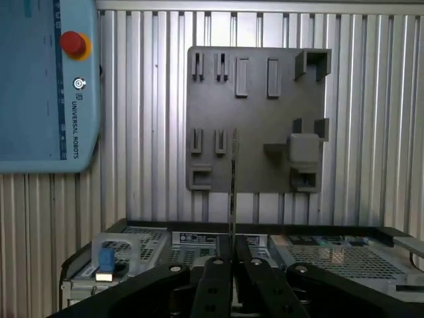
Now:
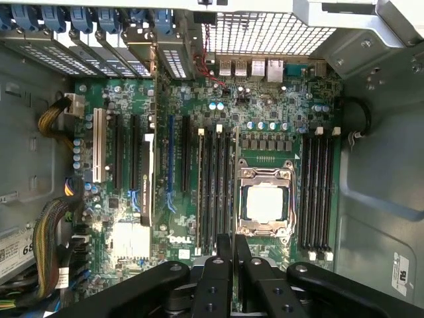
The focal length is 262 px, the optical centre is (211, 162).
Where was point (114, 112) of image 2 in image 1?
hidden
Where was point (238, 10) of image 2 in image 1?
hidden
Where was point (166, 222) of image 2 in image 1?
out of view
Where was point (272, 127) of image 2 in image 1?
hidden
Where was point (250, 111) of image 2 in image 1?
hidden
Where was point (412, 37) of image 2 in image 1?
out of view
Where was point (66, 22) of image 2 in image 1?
hidden
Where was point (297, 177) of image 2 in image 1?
out of view
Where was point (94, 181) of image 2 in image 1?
out of view
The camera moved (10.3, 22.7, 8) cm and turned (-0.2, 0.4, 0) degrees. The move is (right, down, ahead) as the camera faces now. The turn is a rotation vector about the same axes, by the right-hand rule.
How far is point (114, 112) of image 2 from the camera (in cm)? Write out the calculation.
Same point in image 1: hidden, so can't triangulate
Estimated depth ≈ 31.2 cm
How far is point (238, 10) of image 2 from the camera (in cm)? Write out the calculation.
Same point in image 1: hidden, so can't triangulate
Estimated depth ≈ 16.0 cm
